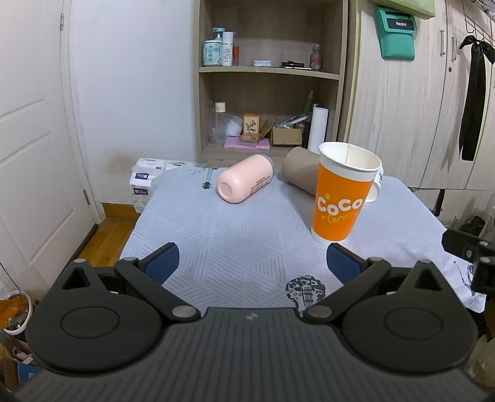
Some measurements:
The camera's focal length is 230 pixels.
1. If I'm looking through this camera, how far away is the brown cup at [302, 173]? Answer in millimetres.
From the lens, the brown cup at [302, 173] is about 419 mm away.
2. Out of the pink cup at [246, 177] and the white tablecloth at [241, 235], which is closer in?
Of the pink cup at [246, 177] and the white tablecloth, the shallower in depth is the white tablecloth.
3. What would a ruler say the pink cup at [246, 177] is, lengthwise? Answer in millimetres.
Based on the photo, the length of the pink cup at [246, 177] is estimated at 120 mm.
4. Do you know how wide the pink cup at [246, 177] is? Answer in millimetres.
In reality, the pink cup at [246, 177] is 60 mm wide.
